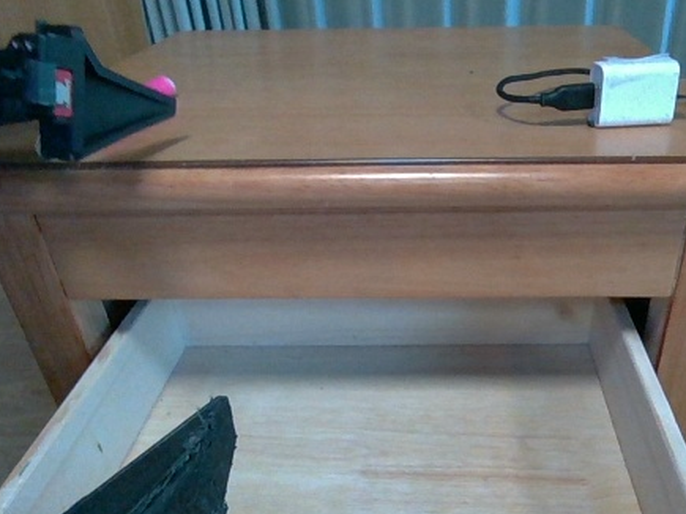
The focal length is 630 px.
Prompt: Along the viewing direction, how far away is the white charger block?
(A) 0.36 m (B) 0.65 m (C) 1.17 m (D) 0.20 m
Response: (A) 0.36 m

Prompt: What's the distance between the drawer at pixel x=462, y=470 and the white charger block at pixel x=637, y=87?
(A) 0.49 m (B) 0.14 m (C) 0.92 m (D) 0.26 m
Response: (D) 0.26 m

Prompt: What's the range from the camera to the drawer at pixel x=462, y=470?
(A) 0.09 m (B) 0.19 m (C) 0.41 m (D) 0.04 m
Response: (C) 0.41 m

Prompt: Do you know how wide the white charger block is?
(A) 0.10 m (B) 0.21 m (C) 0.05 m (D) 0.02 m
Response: (C) 0.05 m

